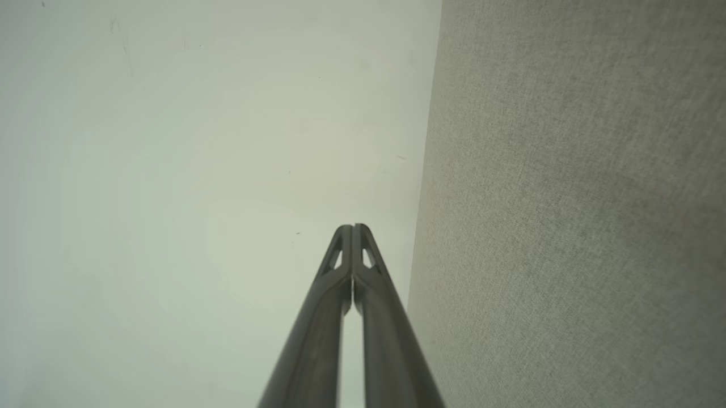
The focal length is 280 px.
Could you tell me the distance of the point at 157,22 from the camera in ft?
0.991

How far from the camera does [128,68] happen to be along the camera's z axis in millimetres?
312

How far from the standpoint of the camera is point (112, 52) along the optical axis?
0.304 meters

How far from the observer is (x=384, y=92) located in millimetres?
448
